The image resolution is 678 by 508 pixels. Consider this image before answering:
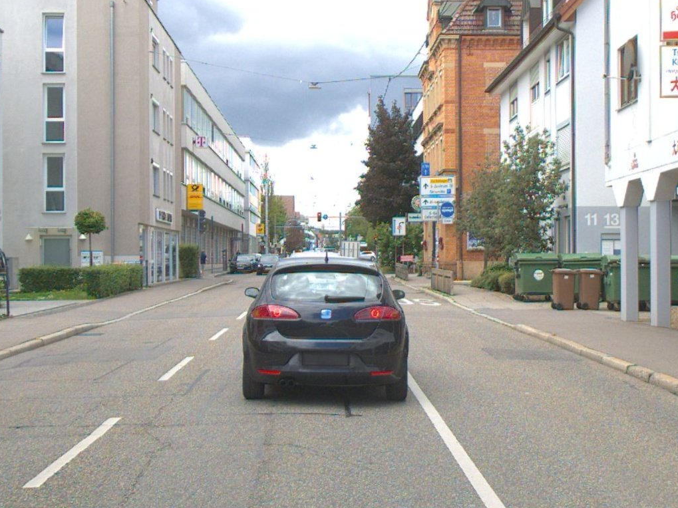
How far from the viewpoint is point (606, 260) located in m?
29.2

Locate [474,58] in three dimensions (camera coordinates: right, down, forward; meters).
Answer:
(6.70, -9.27, 53.17)

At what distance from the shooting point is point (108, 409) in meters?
10.9

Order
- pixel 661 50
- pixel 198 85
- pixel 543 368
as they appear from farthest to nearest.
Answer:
pixel 198 85
pixel 661 50
pixel 543 368

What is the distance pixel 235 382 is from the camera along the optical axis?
1286cm

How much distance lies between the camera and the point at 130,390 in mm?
12340

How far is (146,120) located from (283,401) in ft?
120

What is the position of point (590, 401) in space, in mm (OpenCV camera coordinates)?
(2657, 1489, 11306)

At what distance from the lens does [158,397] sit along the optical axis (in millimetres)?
11641

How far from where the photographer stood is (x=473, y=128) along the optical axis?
174 ft

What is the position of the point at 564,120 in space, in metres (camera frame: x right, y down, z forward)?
(7.49, -4.24, 35.58)

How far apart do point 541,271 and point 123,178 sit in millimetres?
19439

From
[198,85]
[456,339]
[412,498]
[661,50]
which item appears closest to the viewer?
[412,498]

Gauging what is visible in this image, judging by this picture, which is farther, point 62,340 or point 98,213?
point 98,213

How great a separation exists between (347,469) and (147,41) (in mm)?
40905

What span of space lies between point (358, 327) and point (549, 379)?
3.79 metres

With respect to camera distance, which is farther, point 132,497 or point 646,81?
point 646,81

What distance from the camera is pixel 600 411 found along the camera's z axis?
34.8 feet

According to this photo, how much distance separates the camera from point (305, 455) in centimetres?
819

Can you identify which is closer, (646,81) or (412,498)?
(412,498)

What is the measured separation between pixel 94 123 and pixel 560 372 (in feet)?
111

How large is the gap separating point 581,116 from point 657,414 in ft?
79.3

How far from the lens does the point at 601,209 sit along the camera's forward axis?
3354cm
